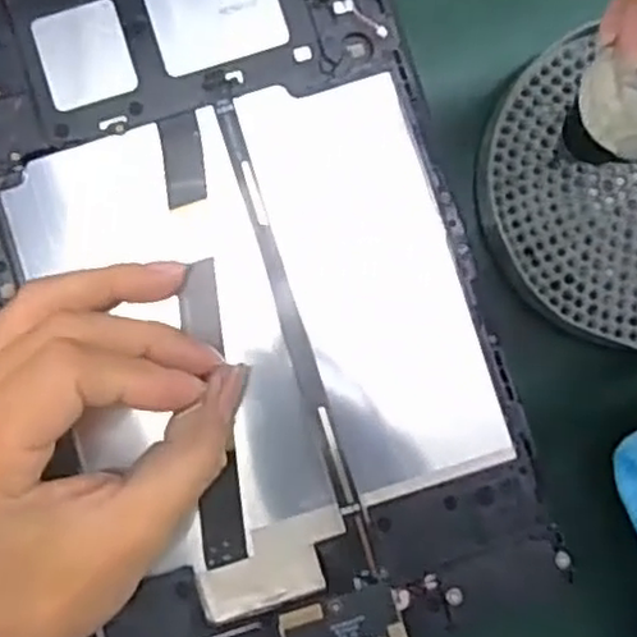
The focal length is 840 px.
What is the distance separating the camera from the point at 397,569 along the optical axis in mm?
270

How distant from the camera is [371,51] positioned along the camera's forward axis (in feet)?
0.889

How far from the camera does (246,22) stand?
0.271 m

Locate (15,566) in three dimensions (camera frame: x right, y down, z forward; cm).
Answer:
(-7.9, 6.5, 21.8)

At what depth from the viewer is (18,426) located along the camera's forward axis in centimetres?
20.6

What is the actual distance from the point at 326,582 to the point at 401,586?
0.023m

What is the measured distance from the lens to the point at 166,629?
10.41 inches

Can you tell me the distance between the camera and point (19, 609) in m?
0.224

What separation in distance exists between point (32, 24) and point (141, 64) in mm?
38

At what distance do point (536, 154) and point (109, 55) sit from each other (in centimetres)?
15.0

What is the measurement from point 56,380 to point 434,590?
13.8cm

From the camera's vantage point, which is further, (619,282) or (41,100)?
(619,282)

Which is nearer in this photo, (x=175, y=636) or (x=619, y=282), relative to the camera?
(x=175, y=636)

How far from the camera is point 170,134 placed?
268 millimetres

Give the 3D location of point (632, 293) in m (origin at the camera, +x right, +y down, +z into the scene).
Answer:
(0.108, -0.009, 0.300)

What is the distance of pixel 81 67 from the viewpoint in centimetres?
26.5

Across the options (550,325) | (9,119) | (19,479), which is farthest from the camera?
(550,325)

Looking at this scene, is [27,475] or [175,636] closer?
[27,475]

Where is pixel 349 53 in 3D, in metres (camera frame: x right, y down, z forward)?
(0.010, -0.087, 0.272)

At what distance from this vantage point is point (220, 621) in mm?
266

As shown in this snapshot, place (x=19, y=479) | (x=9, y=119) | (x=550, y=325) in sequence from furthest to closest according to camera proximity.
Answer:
1. (x=550, y=325)
2. (x=9, y=119)
3. (x=19, y=479)

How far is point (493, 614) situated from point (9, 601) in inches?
6.03

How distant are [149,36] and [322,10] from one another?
0.058 metres
